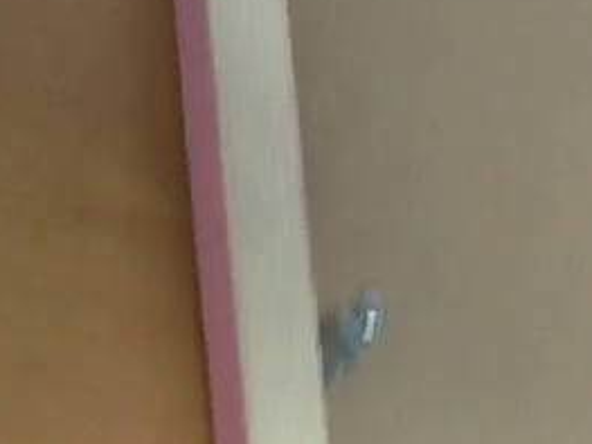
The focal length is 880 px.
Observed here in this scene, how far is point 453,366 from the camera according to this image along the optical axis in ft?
0.644

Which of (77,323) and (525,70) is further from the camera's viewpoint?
(525,70)

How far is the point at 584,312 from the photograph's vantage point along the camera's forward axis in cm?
21.1

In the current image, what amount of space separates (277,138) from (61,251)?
0.157 feet

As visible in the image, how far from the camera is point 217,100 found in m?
0.181

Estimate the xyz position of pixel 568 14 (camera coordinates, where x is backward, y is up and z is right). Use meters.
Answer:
(-0.221, 0.052, 0.068)

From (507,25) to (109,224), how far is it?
0.106 meters

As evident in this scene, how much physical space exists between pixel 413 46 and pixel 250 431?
0.093m

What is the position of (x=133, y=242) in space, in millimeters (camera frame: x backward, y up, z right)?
(-174, -4, -30)

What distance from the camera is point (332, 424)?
0.182 m

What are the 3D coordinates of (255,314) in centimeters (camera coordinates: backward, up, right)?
(-17.9, -1.9, -0.8)

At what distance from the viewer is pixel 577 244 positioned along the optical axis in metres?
0.213

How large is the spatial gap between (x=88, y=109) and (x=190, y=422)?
6.2 centimetres

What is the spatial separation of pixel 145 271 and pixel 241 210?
0.022m

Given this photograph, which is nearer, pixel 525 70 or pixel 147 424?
pixel 147 424

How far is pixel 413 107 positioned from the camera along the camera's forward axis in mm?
202

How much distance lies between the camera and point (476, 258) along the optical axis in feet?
0.665

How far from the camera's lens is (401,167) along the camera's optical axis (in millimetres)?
198

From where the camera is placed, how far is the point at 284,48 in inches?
7.47

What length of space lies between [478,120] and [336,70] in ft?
0.121
